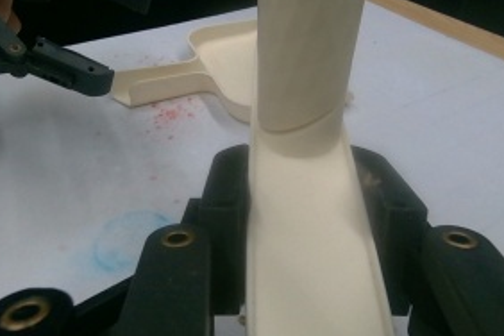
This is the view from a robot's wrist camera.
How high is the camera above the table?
approx. 18.0 centimetres
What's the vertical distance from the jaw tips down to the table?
approx. 9.9 centimetres
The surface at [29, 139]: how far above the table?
approx. 0.0 centimetres
